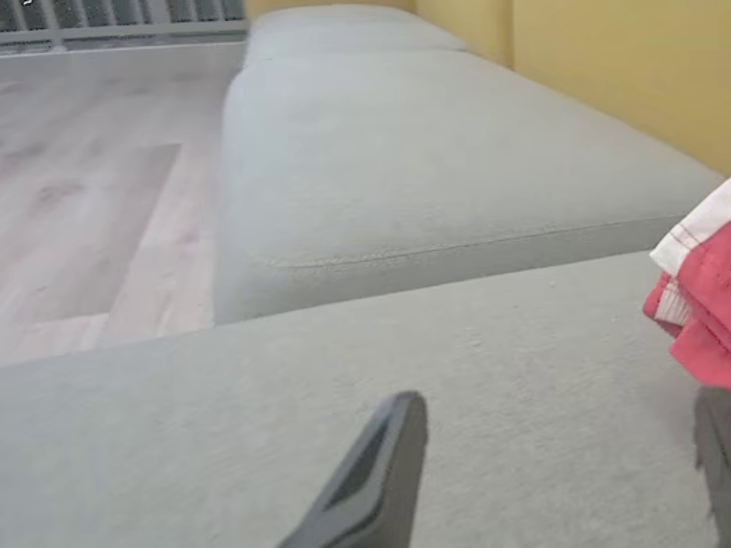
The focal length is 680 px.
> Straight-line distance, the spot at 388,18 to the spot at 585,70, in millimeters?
About 1206 millimeters.
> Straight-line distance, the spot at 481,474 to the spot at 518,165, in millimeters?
About 513 millimeters.
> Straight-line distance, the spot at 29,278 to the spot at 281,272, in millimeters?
About 1107 millimeters.
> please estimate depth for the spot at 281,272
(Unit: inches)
About 24.8 inches.
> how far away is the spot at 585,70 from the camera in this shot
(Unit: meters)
About 1.218 meters.
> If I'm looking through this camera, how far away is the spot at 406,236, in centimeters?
About 63.9 centimeters.
